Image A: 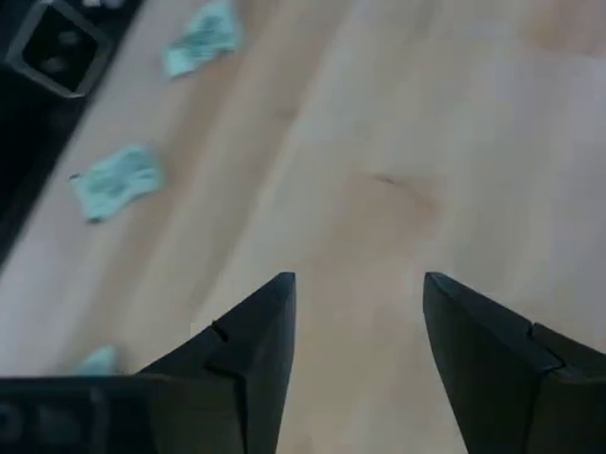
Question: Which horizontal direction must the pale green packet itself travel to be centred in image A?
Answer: right

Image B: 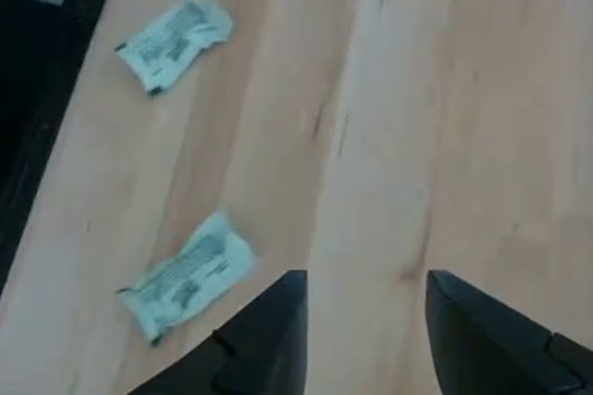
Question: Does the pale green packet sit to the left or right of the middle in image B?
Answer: left

